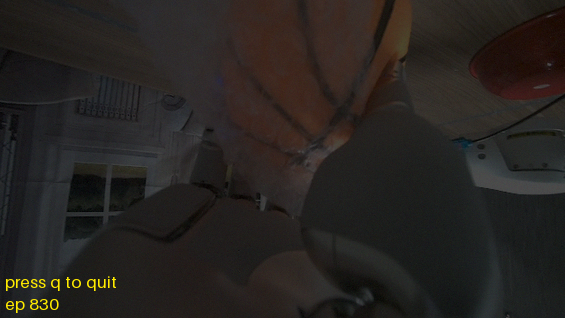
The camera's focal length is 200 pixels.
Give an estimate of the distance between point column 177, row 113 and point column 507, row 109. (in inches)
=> roughly 35.1 inches
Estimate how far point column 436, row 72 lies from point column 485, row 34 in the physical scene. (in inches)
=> roughly 3.6 inches
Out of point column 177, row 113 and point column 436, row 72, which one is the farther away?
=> point column 177, row 113
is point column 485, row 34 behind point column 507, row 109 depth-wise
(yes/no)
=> no
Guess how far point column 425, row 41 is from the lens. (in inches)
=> roughly 12.1 inches
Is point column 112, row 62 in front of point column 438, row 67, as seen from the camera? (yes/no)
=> no
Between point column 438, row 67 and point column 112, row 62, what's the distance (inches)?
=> roughly 27.4 inches
